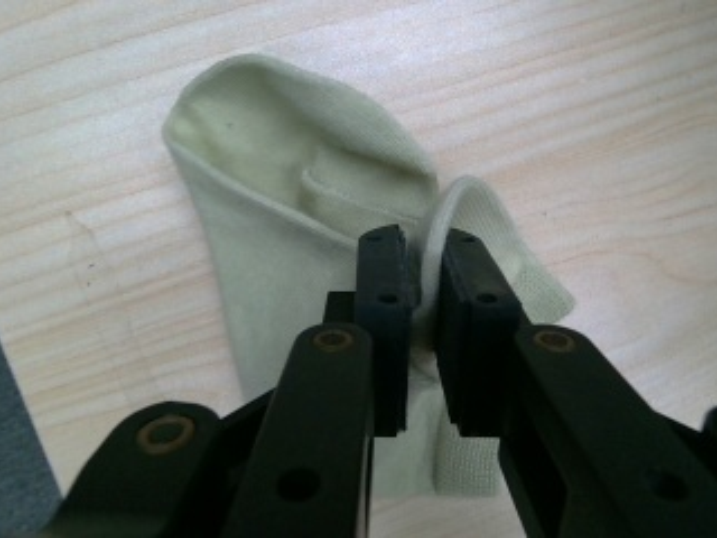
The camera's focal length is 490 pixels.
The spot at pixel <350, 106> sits 0.118 m from the camera.
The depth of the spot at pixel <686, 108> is 0.136 m.
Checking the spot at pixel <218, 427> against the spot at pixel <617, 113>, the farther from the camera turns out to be the spot at pixel <617, 113>.
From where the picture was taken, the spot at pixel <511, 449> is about 0.076 m away.
